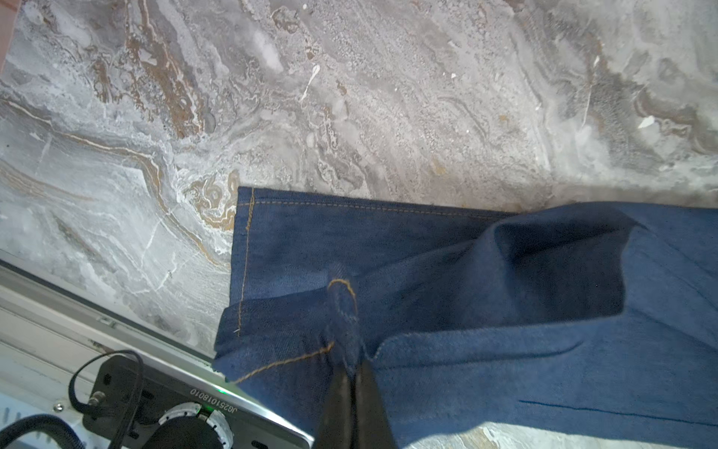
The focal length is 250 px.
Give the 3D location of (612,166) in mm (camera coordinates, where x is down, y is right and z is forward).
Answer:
(-50, 213, 204)

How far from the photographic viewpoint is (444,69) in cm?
19.8

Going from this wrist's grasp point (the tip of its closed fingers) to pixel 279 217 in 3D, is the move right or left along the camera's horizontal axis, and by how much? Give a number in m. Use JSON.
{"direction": "left", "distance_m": 0.059}

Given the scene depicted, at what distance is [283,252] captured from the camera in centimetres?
21.3

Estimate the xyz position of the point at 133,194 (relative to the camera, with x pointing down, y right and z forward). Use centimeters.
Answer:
(-3.0, -18.3, 21.2)

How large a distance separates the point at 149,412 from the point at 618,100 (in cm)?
47.9

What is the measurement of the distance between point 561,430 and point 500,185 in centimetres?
21.5

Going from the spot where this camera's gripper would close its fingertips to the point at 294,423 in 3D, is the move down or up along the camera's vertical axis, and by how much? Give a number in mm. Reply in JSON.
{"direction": "down", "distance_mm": 32}

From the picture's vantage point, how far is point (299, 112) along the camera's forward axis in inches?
7.98

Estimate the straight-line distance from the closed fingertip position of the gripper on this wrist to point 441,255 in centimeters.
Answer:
14.0

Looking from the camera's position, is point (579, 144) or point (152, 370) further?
point (152, 370)

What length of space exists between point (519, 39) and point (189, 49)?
0.258 meters

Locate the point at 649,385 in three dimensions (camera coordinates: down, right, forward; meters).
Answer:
(0.125, 0.261, 0.219)

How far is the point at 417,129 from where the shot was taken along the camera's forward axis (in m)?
0.203

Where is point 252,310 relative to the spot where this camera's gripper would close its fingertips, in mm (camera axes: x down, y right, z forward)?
(11, -81, 117)

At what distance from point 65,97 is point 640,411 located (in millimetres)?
549

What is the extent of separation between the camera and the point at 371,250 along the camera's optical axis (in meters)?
0.212

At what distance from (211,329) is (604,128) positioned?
364mm

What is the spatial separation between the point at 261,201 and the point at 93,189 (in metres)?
0.144

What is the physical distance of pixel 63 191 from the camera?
0.697 ft

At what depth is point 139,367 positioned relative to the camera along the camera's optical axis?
0.234m

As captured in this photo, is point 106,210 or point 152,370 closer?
point 106,210

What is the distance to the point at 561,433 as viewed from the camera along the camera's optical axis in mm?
228

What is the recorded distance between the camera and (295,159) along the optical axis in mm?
207

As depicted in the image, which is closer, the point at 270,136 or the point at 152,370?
the point at 270,136
